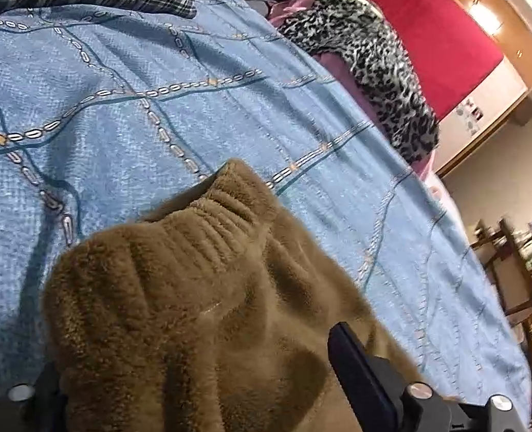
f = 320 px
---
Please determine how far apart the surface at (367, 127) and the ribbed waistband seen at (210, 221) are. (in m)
Approx. 0.568 m.
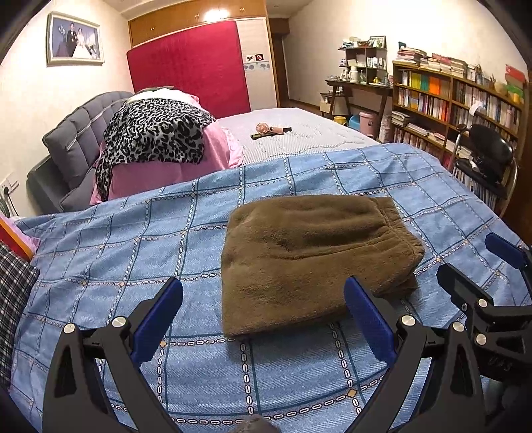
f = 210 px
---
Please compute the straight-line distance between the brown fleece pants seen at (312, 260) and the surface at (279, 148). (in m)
Approx. 1.080 m.
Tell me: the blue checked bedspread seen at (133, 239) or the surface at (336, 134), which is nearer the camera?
The blue checked bedspread seen at (133, 239).
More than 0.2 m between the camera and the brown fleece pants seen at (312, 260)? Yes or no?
Yes.
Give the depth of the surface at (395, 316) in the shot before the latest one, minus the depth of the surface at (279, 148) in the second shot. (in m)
-0.893 m.
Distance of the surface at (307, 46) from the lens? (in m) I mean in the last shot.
Approx. 3.289 m.
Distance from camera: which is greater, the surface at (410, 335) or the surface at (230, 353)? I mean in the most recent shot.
The surface at (230, 353).
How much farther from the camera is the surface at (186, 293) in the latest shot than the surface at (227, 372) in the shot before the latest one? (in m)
0.227 m.
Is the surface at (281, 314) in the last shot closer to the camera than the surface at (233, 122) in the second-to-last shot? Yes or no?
Yes.
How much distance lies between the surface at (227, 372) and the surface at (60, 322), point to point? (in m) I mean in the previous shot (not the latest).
Approx. 0.062 m.
